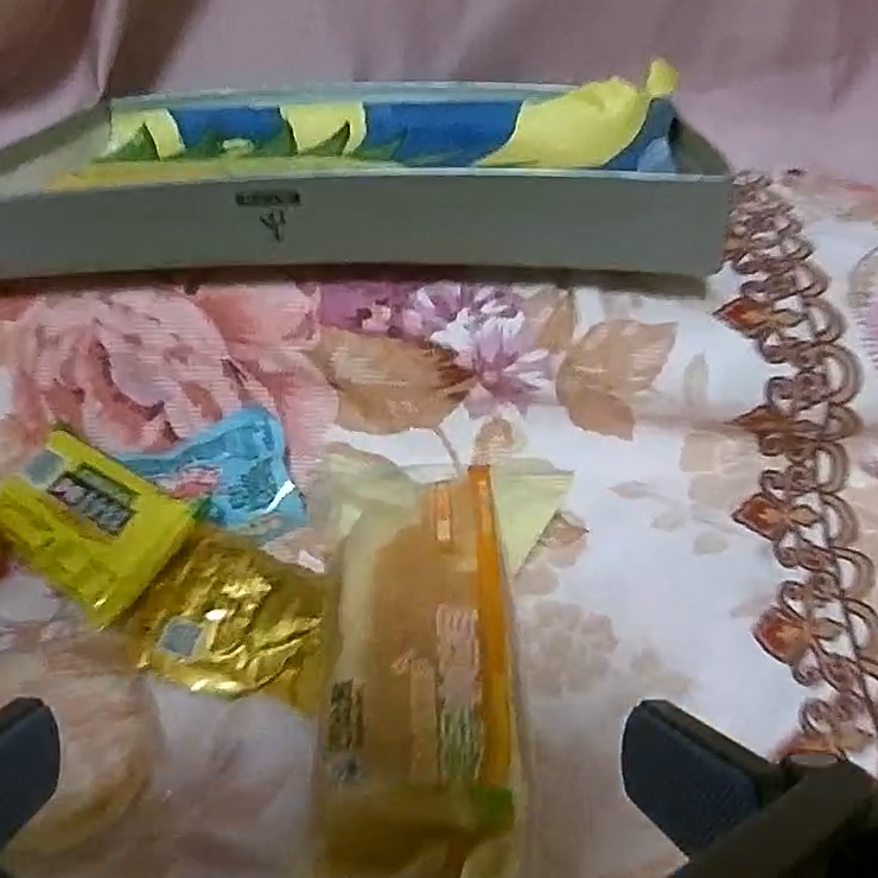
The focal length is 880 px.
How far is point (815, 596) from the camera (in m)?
0.272
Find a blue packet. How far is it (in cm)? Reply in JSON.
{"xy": [237, 460], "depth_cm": 33.0}
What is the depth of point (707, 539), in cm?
29.5
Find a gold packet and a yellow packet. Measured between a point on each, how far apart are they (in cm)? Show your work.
Gold packet: at (230, 622), depth ≈ 28.9 cm
Yellow packet: at (80, 520), depth ≈ 31.0 cm
Difference across the image ≈ 6.7 cm
Depth difference = 31.0 − 28.9 = 2.1 cm
Distance = √(difference across the image² + depth difference²) = √(6.7² + 2.1²) = 7.0 cm
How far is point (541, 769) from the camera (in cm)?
24.4
